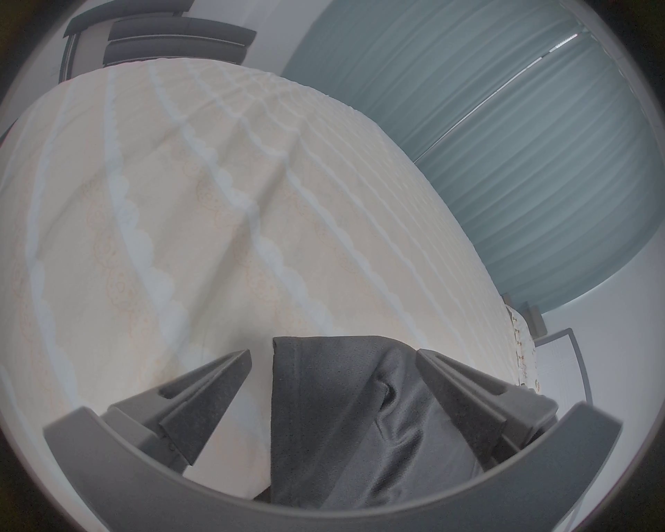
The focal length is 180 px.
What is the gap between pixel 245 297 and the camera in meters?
0.097

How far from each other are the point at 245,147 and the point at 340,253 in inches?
5.64

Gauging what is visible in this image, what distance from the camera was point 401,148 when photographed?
1133 mm

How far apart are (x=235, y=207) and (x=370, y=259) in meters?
0.134

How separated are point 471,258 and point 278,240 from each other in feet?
2.643

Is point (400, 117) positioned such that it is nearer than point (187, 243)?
No

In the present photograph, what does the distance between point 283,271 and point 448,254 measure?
0.427 meters

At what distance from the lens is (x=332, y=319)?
4.92 inches

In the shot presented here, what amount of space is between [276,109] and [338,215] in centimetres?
23.5

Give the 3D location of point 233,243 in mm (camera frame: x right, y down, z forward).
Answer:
(-62, -14, 105)

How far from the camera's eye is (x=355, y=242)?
18.4 centimetres

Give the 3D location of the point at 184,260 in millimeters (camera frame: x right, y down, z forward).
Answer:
(-82, -3, 83)

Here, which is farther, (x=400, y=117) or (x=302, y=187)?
(x=400, y=117)

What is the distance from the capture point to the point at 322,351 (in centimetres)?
10.7

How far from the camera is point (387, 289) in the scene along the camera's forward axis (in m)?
0.180

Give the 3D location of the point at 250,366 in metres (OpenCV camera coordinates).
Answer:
(-0.043, 0.054, 0.084)

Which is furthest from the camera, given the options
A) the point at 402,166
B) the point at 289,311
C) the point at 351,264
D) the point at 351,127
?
the point at 402,166

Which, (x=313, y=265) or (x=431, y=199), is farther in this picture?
(x=431, y=199)

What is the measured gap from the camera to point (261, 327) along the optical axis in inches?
3.75

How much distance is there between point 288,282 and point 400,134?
1.474 metres

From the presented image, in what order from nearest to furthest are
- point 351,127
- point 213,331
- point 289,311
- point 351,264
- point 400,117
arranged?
point 213,331
point 289,311
point 351,264
point 351,127
point 400,117

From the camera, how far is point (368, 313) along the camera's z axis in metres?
0.148

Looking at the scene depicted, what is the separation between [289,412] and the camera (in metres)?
0.080
